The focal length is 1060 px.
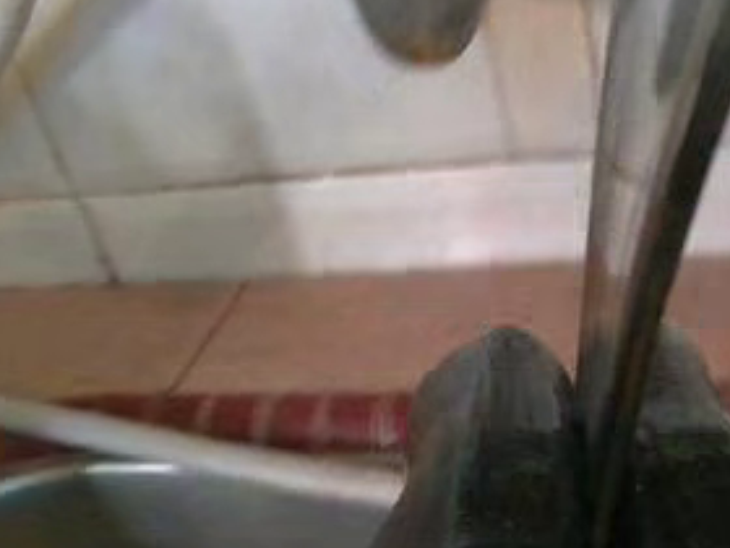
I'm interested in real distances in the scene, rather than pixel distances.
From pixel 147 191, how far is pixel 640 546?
333 millimetres

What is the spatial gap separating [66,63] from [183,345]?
0.326 ft

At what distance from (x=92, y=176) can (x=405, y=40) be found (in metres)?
0.180

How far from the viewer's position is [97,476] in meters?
0.332

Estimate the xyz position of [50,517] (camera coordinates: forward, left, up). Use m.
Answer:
(0.336, 0.096, -0.076)

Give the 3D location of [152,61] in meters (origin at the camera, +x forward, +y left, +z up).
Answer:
(0.349, 0.067, 0.068)

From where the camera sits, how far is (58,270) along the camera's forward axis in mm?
413

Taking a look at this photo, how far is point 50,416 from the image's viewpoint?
0.337 m

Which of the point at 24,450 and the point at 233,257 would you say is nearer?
the point at 24,450

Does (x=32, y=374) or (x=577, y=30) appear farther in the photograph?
(x=32, y=374)

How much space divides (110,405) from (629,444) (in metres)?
0.291

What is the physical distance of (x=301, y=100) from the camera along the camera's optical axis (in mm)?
341

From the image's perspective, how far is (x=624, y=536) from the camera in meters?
0.067

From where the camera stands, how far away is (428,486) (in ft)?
0.227

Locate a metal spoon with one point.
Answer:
(700, 16)

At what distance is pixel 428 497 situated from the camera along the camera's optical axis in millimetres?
68

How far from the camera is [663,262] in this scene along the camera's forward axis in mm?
63

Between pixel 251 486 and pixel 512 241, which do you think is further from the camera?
pixel 512 241
